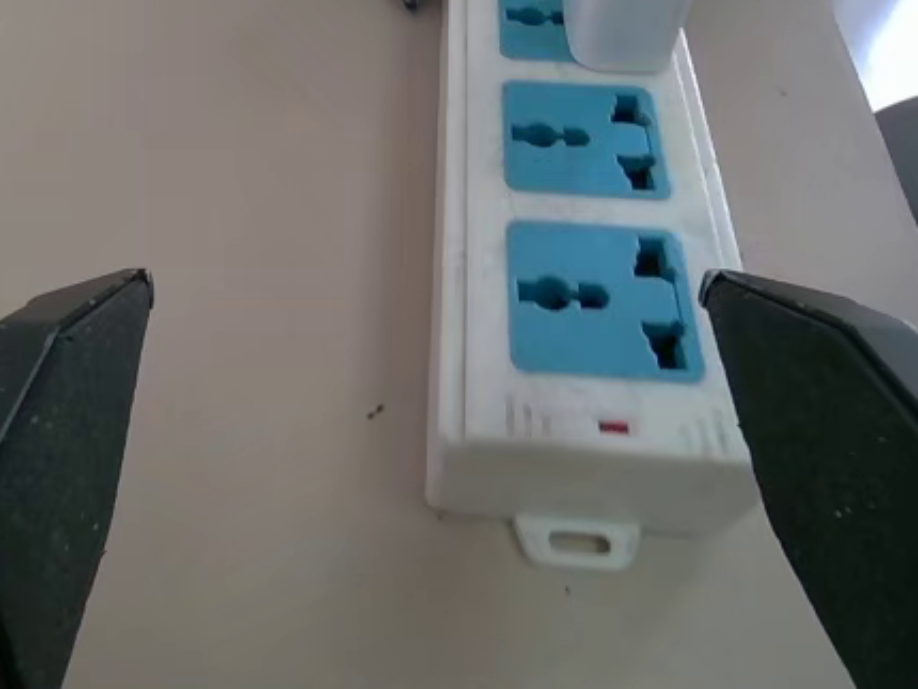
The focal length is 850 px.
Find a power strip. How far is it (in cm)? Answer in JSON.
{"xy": [581, 425], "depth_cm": 13.7}
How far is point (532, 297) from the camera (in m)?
0.16
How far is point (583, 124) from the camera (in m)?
0.18
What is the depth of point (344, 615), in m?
0.16
